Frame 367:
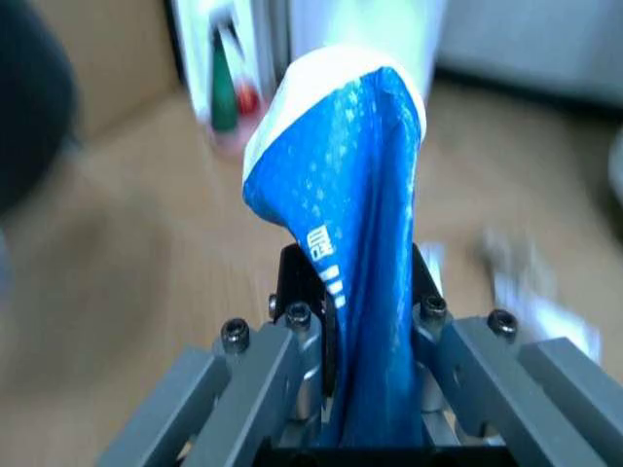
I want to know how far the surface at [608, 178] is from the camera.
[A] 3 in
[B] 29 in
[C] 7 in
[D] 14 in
B

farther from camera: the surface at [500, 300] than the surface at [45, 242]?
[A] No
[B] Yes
A

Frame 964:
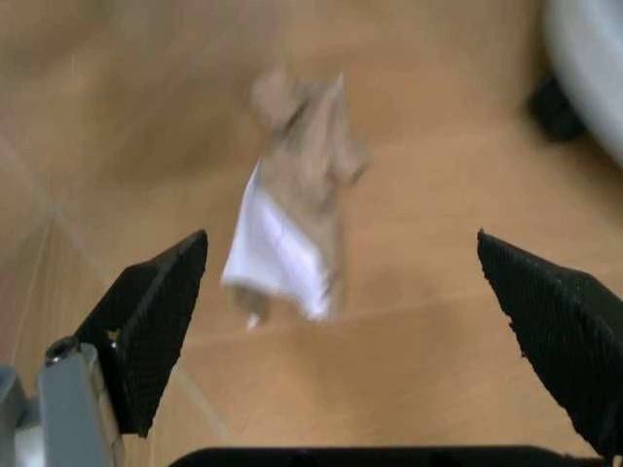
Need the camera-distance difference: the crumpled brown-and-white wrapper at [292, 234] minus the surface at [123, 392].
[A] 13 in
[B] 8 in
B

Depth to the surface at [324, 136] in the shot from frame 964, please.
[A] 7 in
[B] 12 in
B

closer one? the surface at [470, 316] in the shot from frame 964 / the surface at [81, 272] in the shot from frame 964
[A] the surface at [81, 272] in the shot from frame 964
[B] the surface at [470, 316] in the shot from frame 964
B

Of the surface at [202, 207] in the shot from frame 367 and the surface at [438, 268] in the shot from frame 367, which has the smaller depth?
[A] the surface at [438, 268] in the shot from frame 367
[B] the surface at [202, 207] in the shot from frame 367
A

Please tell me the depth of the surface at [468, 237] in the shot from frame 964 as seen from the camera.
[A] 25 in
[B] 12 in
B

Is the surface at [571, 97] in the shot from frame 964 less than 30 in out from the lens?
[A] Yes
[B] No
A

